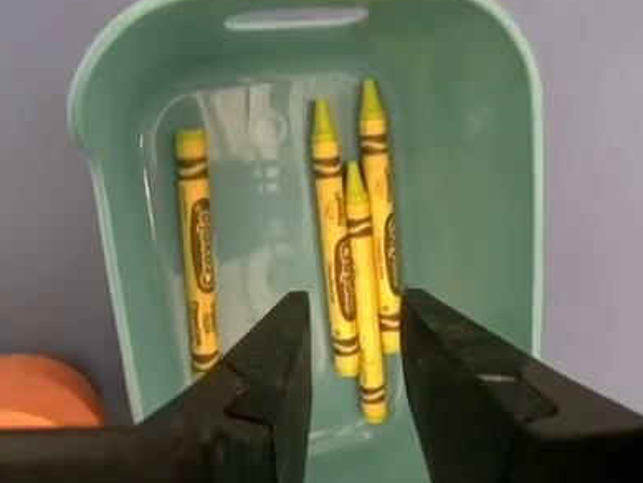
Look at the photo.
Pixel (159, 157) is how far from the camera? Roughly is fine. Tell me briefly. Depth: 16 cm.
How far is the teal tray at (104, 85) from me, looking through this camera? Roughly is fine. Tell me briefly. Approximately 11 cm.
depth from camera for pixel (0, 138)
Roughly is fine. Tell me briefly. Close to 14 cm.
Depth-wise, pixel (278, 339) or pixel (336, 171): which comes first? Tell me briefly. Pixel (278, 339).
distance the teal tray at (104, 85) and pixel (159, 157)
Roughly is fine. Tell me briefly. Estimated: 5 cm.
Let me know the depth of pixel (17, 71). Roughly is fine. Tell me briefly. Maybe 14 cm.
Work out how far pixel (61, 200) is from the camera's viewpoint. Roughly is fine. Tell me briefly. About 15 cm from the camera.
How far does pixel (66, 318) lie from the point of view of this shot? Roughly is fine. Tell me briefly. Depth: 16 cm.
